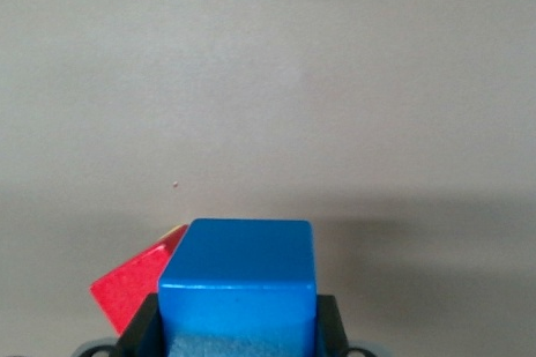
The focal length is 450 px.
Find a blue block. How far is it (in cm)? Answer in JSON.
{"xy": [238, 282], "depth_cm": 13.7}
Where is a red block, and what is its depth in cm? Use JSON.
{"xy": [123, 289], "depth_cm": 23.9}
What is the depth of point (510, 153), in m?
0.305
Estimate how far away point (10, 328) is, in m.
0.350
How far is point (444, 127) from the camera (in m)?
0.308
